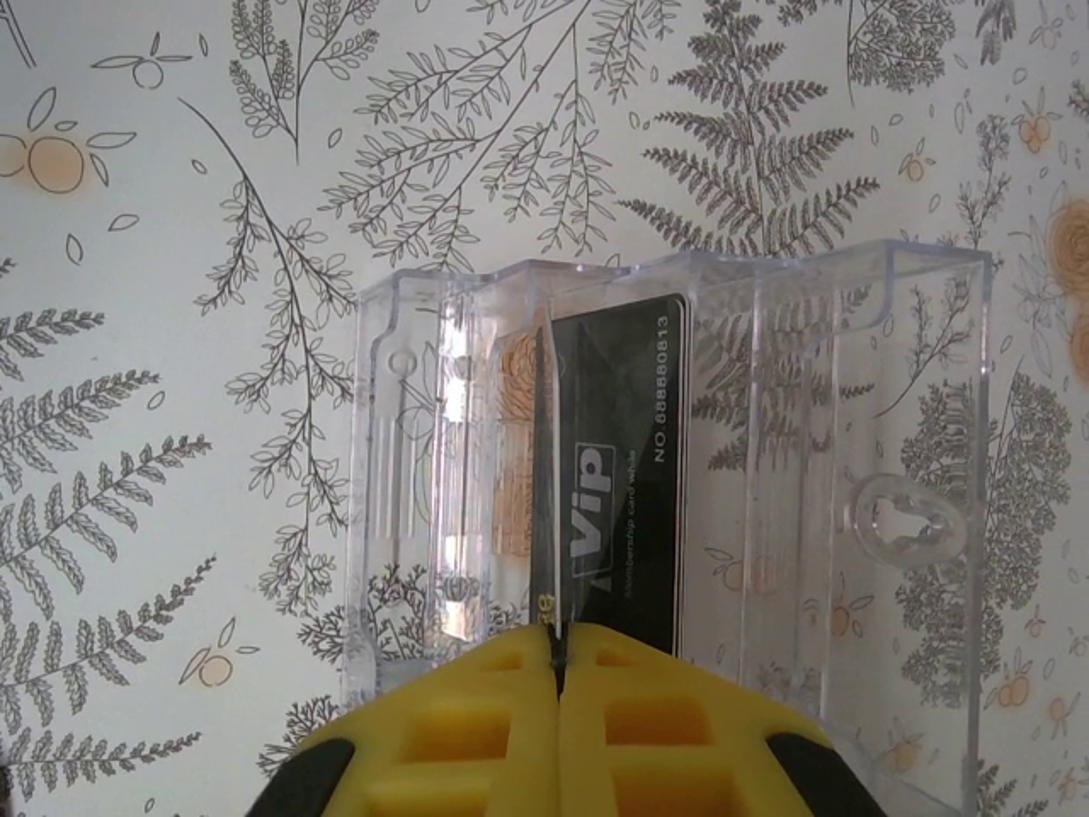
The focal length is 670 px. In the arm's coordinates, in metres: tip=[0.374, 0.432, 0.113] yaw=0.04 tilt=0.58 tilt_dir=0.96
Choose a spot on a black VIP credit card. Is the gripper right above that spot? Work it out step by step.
Black VIP credit card: pixel (621, 356)
Spot straight below the gripper: (427, 545)
Error right in the picture ~ 0.026 m
Error up in the picture ~ 0.046 m
Picture right, in the arm's axes = (cos(yaw), sin(yaw)) = (cos(0.04), sin(0.04)) = (0.999, 0.040)
Picture up, in the arm's axes = (-sin(yaw), cos(yaw)) = (-0.040, 0.999)
Move = error right * picture right + error up * picture up = 0.026 * (0.999, 0.040) + 0.046 * (-0.040, 0.999) = (0.024, 0.047) m
Goal = tip + move = (0.374, 0.432) + (0.024, 0.047) = (0.398, 0.479) m
Distance to move = sqrt(0.024**2 + 0.047**2) = 0.053 m
Lined up (within 0.02 m)? 0.053 >= 0.02, so no
